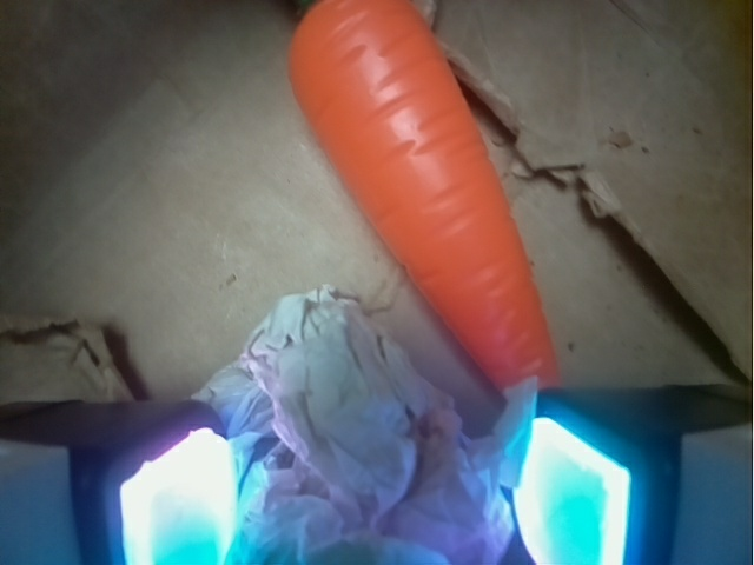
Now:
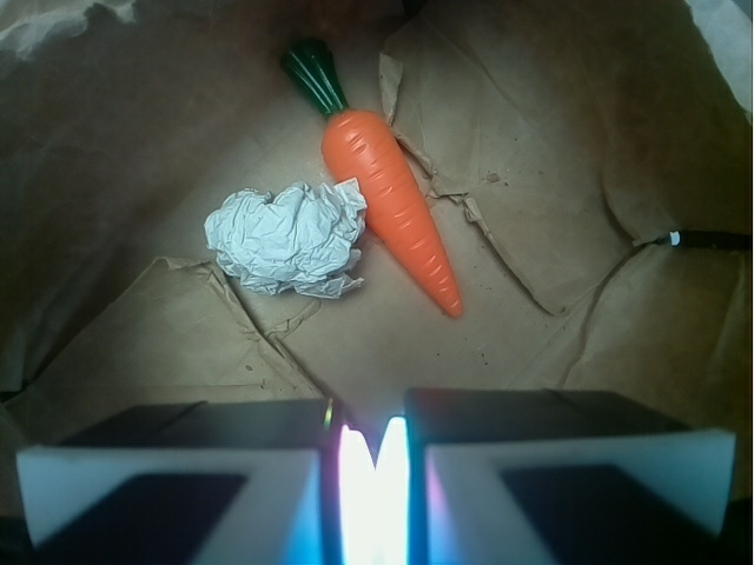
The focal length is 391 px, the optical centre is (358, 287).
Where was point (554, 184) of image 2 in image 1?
[720, 149]
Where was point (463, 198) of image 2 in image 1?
[579, 173]
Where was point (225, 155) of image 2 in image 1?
[118, 119]
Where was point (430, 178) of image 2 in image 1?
[512, 139]
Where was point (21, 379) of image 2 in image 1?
out of view
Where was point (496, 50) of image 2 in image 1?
out of view
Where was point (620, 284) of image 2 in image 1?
out of view
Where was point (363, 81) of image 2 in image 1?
out of view
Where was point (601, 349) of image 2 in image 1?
out of view
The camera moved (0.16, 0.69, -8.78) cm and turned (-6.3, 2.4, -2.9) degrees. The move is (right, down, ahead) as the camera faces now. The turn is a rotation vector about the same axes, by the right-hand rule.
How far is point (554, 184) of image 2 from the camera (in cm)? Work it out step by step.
Same point in image 1: (720, 149)
Lens distortion: too large to triangulate
Depth ≈ 18.0 cm
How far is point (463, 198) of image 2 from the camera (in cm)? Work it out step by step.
Same point in image 1: (579, 173)
Lens distortion: small
With the camera's turn undone = (579, 173) rotated by (6.3, -2.4, 2.9) degrees = (572, 139)
Disparity in x = 572 - 463 = 109 px
Pixels from centre = 572 - 358 = 214 px
Depth = (focal length · move right - pixels from centre · move ahead) / disparity = (391 · 0.16 - 214 · (-8.78)) / 109 = (62.56 - (-1878.92)) / 109 = 1941.48 / 109 = 17.8 cm
